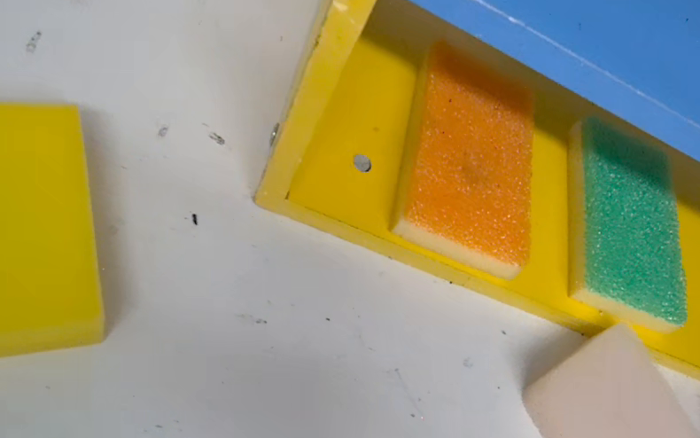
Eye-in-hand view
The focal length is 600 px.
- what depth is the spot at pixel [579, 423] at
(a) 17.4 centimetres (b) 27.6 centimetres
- b
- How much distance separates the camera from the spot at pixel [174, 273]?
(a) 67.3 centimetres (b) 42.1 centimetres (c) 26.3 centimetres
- c
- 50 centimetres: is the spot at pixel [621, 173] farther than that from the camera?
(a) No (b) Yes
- a
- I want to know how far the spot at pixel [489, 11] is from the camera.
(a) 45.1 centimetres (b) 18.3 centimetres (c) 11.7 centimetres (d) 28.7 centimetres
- b
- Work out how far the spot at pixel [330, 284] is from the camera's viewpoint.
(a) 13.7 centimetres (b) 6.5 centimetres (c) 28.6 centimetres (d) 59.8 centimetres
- c
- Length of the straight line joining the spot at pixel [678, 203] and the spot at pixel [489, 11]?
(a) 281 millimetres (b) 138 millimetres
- a
